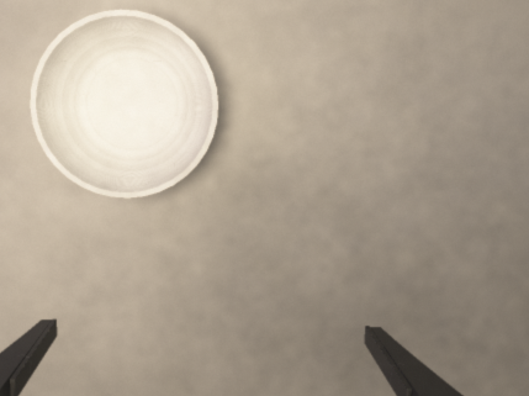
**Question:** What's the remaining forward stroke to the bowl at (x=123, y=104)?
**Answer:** About 14.2 cm

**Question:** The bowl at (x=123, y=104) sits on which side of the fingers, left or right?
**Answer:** Left

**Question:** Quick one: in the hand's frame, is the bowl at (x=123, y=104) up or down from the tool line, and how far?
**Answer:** 6.4 cm up

